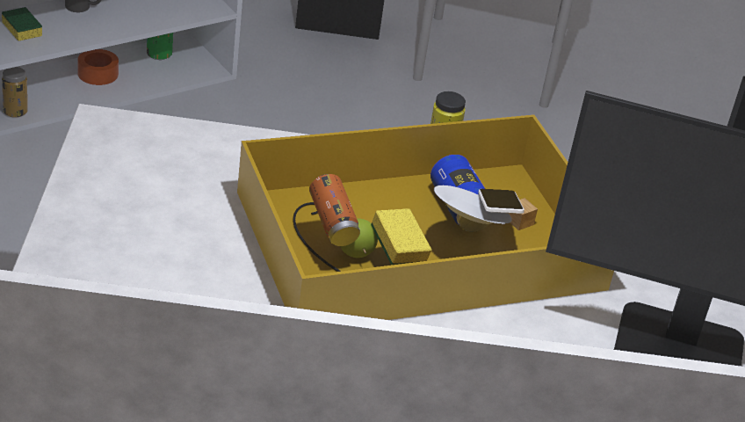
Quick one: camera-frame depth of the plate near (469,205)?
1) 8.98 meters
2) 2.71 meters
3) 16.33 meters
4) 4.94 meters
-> 2
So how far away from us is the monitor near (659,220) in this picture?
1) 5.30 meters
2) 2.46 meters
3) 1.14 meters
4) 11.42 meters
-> 2
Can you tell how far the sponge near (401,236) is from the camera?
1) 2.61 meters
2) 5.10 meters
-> 1
